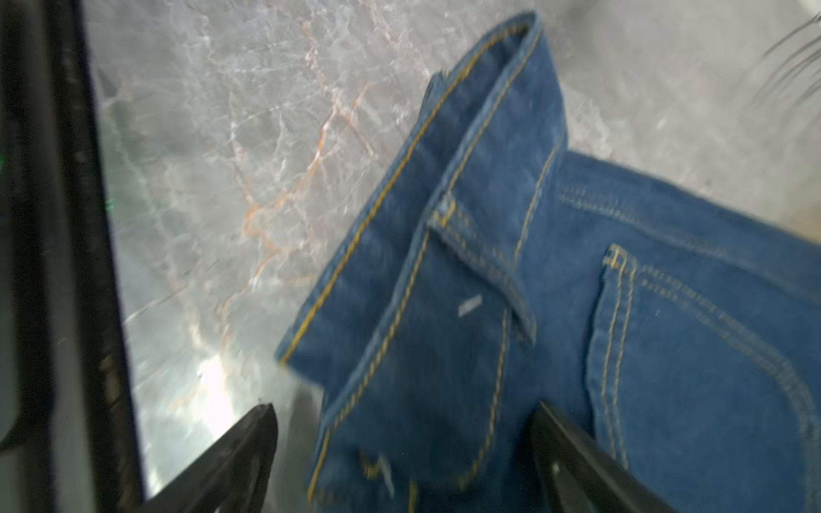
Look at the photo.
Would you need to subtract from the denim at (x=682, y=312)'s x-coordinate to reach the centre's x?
yes
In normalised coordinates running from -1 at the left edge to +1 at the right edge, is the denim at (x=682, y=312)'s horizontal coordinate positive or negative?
positive
